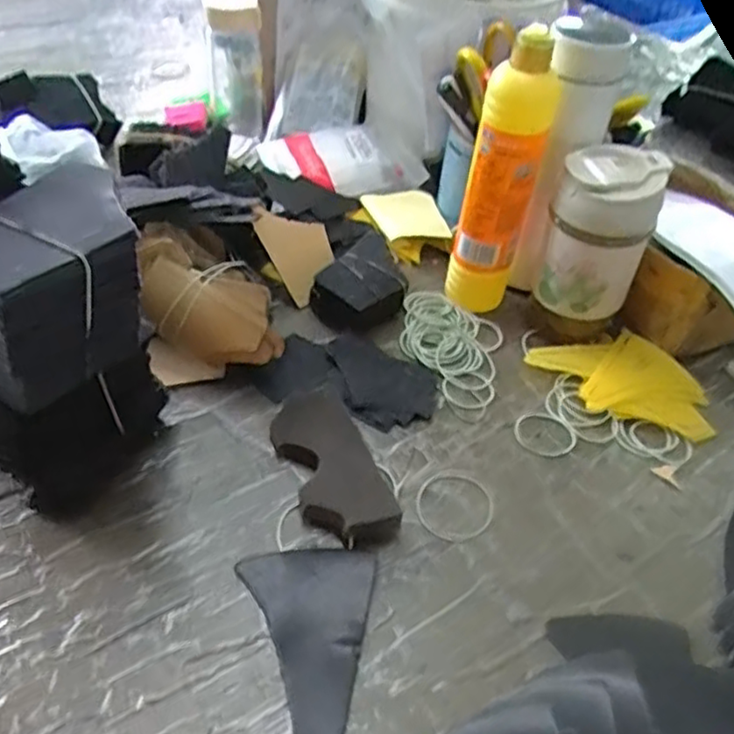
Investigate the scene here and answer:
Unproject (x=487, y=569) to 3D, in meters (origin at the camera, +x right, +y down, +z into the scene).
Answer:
(0.077, 0.130, 0.444)

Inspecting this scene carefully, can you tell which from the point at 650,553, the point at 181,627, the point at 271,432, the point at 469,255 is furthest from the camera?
the point at 469,255

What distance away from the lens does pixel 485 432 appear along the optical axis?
1.737ft

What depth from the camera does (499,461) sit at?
0.512m

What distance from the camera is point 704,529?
47.7cm

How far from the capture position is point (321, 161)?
731mm

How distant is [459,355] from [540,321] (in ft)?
0.302

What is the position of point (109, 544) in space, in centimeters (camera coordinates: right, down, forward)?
(-16.1, 11.1, 43.5)

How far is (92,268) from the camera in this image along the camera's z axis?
34.6 cm

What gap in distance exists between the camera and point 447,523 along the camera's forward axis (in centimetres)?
46.9

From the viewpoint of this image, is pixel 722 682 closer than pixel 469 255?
Yes

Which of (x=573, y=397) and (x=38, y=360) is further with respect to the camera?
(x=573, y=397)

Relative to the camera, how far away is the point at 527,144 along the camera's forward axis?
0.515 metres

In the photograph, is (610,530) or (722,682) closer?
(722,682)

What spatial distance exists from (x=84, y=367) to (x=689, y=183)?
0.556 metres

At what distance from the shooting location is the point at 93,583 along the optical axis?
41.6 centimetres

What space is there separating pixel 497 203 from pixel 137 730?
434mm

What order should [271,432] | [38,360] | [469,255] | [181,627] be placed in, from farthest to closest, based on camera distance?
[469,255], [271,432], [181,627], [38,360]

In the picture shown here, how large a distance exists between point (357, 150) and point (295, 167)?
0.075 m

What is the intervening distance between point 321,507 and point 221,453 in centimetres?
9.5

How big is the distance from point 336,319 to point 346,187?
203 mm

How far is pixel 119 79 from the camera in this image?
91.9 cm

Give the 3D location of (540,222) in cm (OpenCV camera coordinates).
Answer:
(14.7, -12.2, 58.8)
